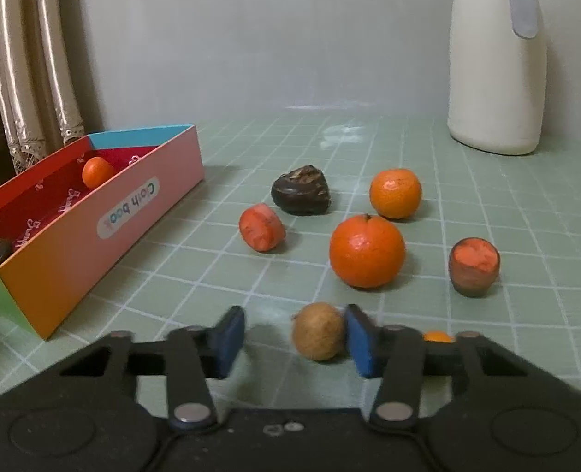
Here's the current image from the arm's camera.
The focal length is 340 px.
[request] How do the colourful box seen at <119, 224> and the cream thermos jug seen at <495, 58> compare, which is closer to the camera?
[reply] the colourful box
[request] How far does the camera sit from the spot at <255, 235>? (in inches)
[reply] 8.5 in
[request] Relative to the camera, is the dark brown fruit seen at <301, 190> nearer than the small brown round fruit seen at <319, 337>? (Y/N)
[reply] N
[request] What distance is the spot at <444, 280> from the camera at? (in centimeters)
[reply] 18.4 cm
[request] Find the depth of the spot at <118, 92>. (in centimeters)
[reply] 63.2 cm
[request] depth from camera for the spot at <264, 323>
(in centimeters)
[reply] 17.2 cm
